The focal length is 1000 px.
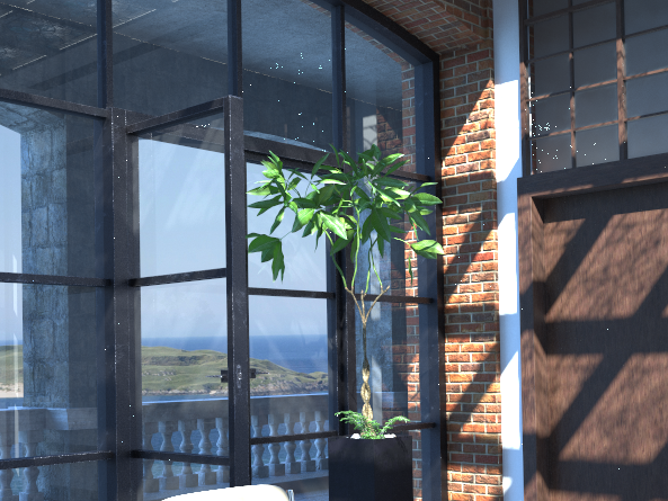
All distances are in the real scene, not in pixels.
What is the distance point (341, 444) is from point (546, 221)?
83.3 inches

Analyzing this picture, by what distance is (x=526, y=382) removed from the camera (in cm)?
624

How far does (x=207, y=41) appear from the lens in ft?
18.0

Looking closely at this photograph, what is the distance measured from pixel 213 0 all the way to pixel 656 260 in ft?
9.58

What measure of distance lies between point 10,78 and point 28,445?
1.67 meters

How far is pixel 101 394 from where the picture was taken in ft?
15.6

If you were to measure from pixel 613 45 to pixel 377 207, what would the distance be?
5.82 ft

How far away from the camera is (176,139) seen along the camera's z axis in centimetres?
471

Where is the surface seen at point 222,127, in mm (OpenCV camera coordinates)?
(-497, -542, 4491)

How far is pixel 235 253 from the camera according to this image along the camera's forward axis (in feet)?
14.3

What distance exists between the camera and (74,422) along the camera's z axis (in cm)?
462

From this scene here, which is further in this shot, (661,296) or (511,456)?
(511,456)

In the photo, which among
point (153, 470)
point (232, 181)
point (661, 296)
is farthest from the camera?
point (661, 296)

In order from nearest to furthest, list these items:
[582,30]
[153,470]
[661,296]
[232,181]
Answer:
[232,181] < [153,470] < [661,296] < [582,30]

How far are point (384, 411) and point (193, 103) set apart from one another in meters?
2.30

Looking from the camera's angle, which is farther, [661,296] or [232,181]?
[661,296]

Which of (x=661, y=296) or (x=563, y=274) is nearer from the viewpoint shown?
(x=661, y=296)

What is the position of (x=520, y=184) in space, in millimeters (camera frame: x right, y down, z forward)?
(1173, -411, 6384)

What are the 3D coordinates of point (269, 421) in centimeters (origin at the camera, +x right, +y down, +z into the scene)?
(-36, 96, 556)

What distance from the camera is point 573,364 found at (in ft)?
20.3

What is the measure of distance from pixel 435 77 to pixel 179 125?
8.73ft

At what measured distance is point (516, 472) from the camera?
6.33 metres

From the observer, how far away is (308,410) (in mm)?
5798
